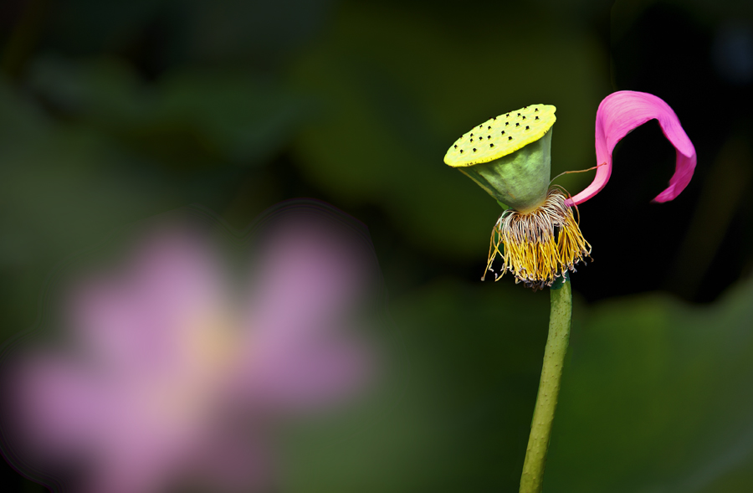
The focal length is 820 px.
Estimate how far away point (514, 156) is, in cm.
35.3
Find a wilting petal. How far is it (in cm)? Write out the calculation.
Location: (629, 119)
Endpoints: (596, 127), (694, 156)
Size in the image = √((694 − 596)² + (156 − 127)²) = 102 px
True size ≈ 4.5 cm
Depth = focal length × true size ÷ size in the image = 820 × 4.5 ÷ 102 = 36.2 cm
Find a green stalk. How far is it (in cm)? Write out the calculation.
Location: (547, 387)
Endpoints: (530, 492), (566, 273)
Size in the image = √((566 − 530)² + (492 − 273)²) = 222 px
True size ≈ 10.0 cm
Depth = focal length × true size ÷ size in the image = 820 × 10.0 ÷ 222 = 36.9 cm
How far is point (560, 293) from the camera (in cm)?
37.0
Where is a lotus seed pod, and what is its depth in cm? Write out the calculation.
Location: (509, 156)
Endpoints: (470, 178), (555, 120)
Size in the image = √((555 − 470)² + (178 − 120)²) = 103 px
True size ≈ 4.6 cm
Depth = focal length × true size ÷ size in the image = 820 × 4.6 ÷ 103 = 36.6 cm
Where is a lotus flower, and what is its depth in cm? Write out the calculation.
Location: (527, 181)
Endpoints: (489, 241), (670, 108)
Size in the image = √((670 − 489)² + (241 − 108)²) = 225 px
True size ≈ 10.1 cm
Depth = focal length × true size ÷ size in the image = 820 × 10.1 ÷ 225 = 36.8 cm
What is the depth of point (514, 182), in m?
0.367
